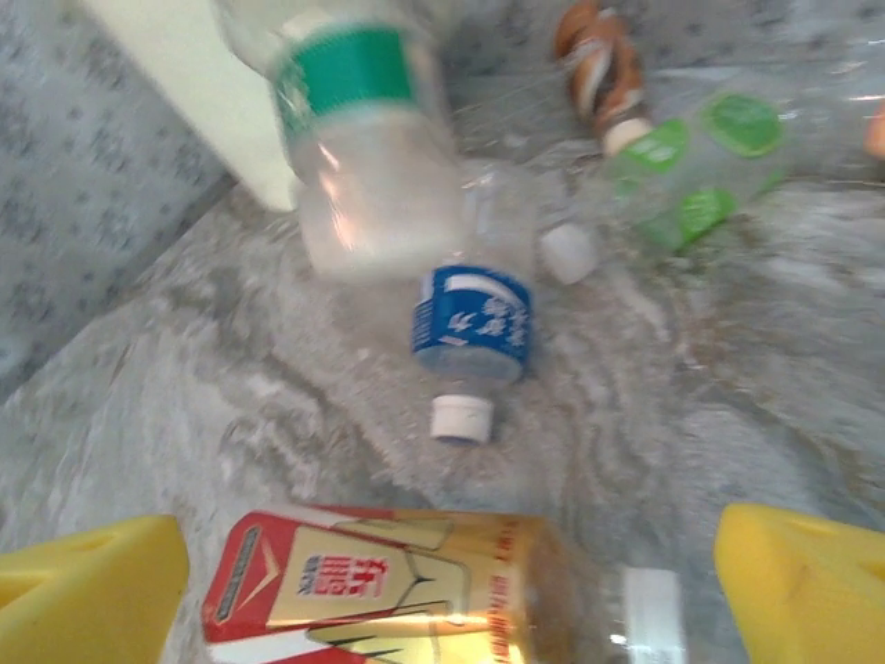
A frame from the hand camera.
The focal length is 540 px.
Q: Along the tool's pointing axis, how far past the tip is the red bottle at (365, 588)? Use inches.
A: 2.7 inches.
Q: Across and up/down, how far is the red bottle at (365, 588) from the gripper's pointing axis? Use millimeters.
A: 29 millimeters left, 95 millimeters down.
